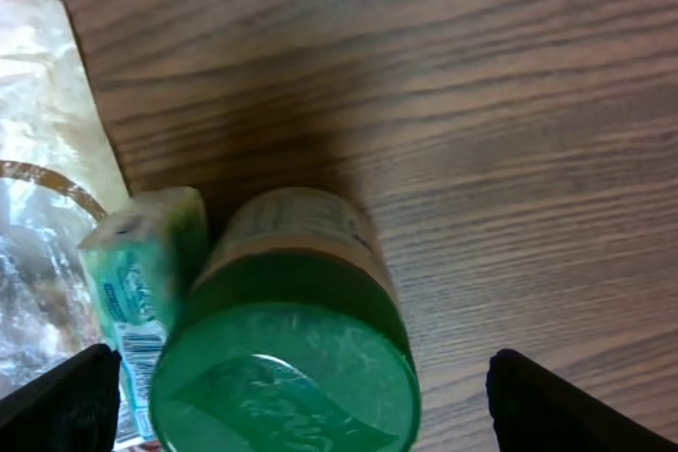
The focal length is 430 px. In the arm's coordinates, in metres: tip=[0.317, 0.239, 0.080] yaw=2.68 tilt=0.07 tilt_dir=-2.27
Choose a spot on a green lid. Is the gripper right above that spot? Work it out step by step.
Green lid: pixel (284, 378)
Going straight down, the gripper lands at: (311, 370)
Error right in the picture ~ -0.006 m
Error up in the picture ~ -0.002 m
Picture right, in the arm's axes = (cos(yaw), sin(yaw)) = (cos(2.68), sin(2.68)) = (-0.895, 0.445)
Picture up, in the arm's axes = (-sin(yaw), cos(yaw)) = (-0.445, -0.895)
Move = error right * picture right + error up * picture up = -0.006 * (-0.895, 0.445) + (-0.002) * (-0.445, -0.895) = (0.006, -0.001) m
Goal = tip + move = (0.317, 0.239) + (0.006, -0.001) = (0.323, 0.238) m
Distance to move = sqrt(0.006**2 + (-0.001)**2) = 0.006 m
Lined up (within 0.02 m)? 0.006 < 0.02, so yes
